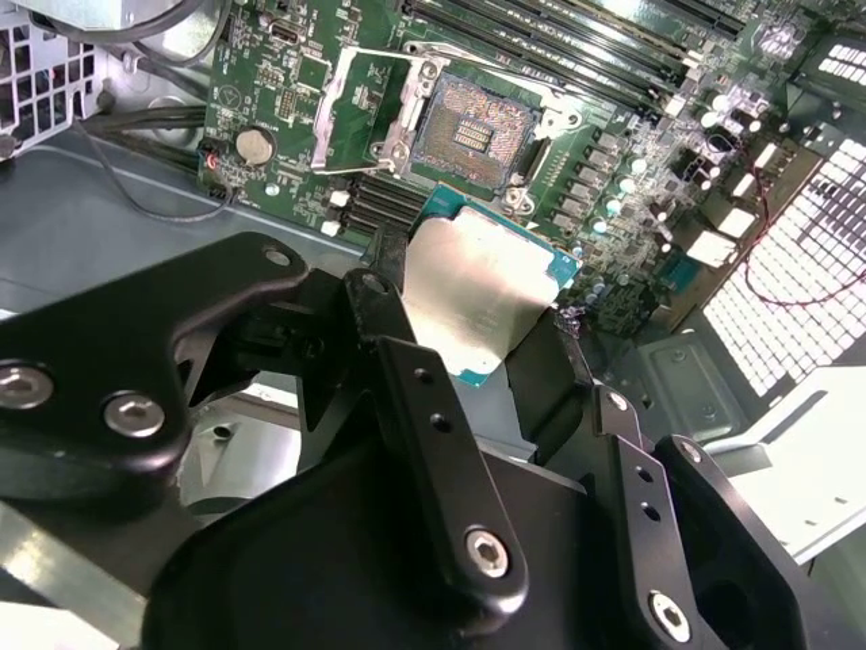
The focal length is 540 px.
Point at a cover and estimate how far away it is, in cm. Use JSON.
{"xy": [363, 109], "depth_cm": 29.3}
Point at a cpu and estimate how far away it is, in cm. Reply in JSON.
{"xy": [476, 278], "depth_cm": 14.1}
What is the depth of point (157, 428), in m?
0.06
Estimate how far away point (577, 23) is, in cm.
26.4
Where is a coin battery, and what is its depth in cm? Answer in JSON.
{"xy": [251, 144], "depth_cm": 30.1}
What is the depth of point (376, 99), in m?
0.29
